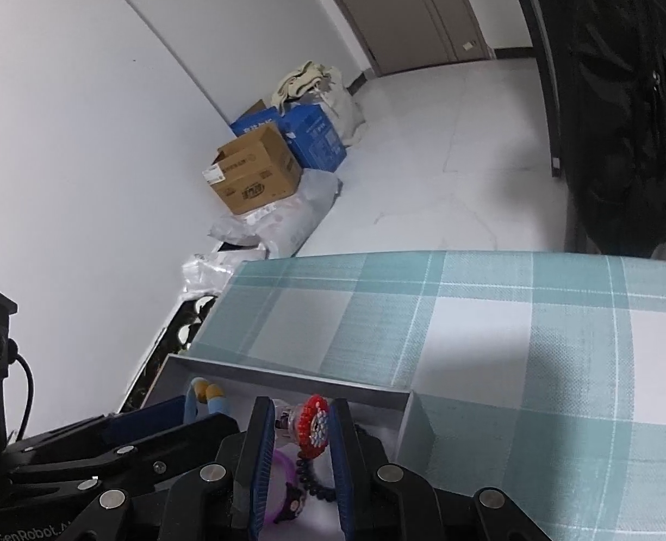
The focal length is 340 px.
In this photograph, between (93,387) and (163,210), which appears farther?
(163,210)

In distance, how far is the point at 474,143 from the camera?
111.8cm

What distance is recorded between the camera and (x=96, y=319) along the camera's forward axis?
827mm

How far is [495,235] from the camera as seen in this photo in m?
0.796

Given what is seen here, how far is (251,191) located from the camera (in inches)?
43.28

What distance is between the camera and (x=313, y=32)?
170.0 cm

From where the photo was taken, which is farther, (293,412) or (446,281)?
(446,281)

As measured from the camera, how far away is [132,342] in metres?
0.926

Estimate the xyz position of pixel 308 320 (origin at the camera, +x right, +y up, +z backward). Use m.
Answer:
(-0.020, -0.041, -0.272)

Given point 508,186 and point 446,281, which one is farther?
point 508,186

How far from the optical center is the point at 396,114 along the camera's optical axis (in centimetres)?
154.9

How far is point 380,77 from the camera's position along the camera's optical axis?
7.067 feet

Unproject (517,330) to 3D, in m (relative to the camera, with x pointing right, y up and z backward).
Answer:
(0.117, -0.034, -0.187)

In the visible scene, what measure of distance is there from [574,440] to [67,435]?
0.271 m

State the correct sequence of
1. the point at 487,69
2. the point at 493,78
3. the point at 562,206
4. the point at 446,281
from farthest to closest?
the point at 487,69 > the point at 493,78 > the point at 562,206 > the point at 446,281

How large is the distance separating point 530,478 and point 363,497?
12.3 cm

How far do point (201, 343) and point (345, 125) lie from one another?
135.9 cm

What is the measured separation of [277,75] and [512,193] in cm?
122.7

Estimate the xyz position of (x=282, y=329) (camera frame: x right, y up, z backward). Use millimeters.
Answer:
(-42, -50, -276)

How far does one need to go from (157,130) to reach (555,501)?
1269mm

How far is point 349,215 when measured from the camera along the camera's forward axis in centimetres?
111.0

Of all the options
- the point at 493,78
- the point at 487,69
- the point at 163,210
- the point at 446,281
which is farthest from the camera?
the point at 487,69

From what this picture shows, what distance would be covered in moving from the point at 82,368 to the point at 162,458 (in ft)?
3.260
